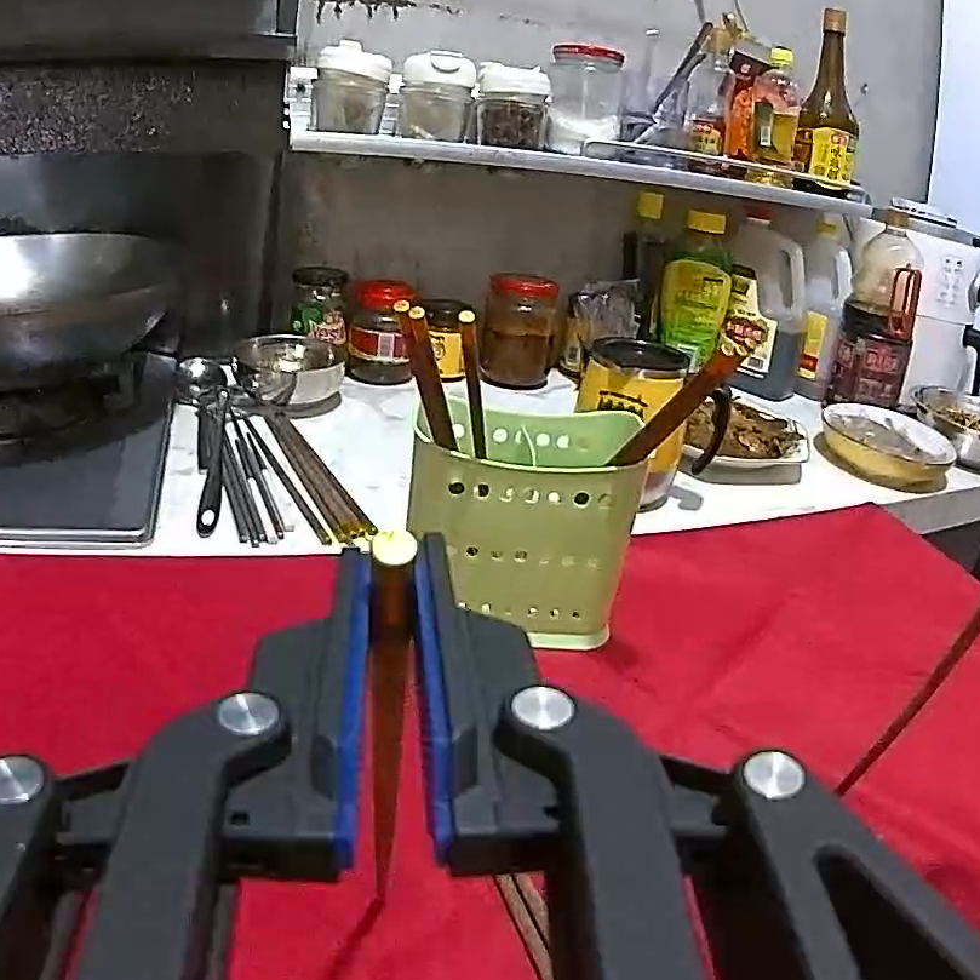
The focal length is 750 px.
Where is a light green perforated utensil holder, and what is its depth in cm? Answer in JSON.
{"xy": [525, 537], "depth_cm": 41.9}
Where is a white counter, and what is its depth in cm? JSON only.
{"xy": [264, 531], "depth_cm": 55.2}
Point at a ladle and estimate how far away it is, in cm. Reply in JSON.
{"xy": [211, 493], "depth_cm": 60.0}
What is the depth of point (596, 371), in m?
0.613
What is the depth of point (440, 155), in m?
0.746
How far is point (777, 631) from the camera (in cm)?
45.5
